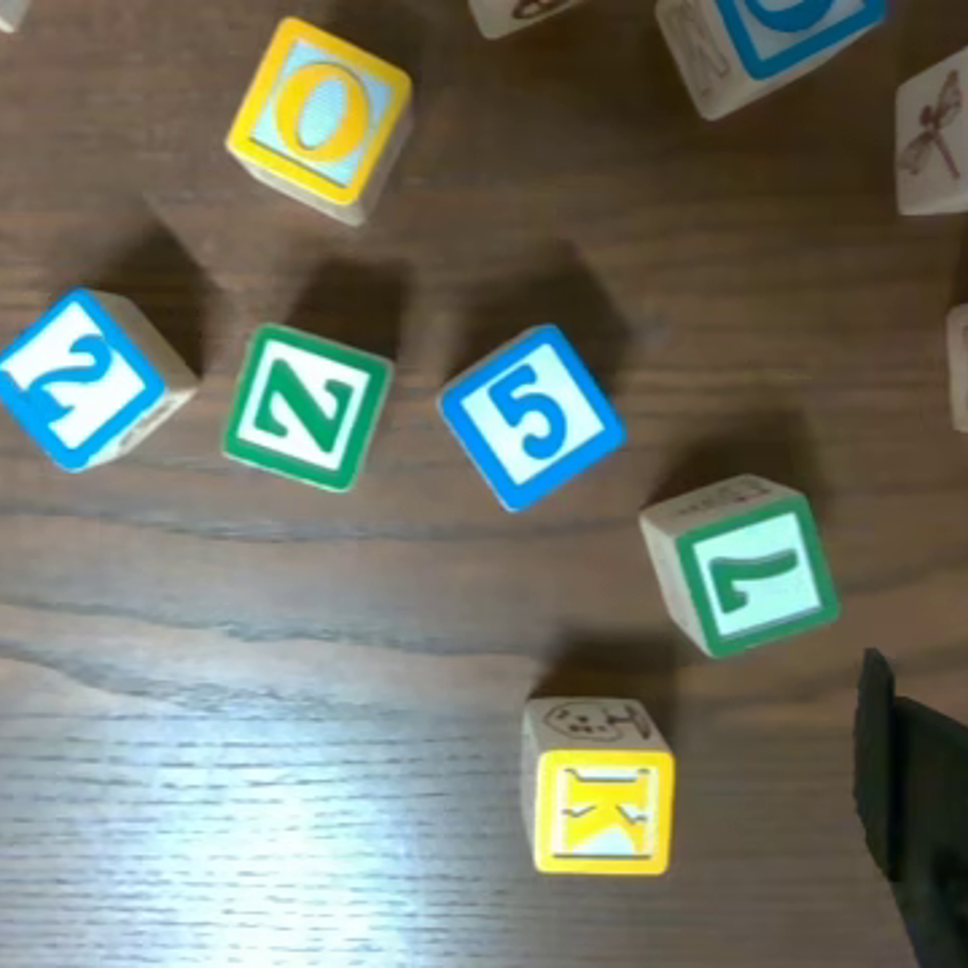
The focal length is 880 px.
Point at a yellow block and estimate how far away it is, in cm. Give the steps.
Pixel: (606, 789)
Edges: (536, 813), (670, 813)
Size in pixels = 670 - 536 = 134 px
Physical size ≈ 3.0 cm
Depth = focal length · physical size / size in pixels = 880 · 3.0 / 134 = 19.7 cm
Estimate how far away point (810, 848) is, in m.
0.229
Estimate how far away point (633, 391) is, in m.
0.214
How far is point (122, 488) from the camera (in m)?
0.221
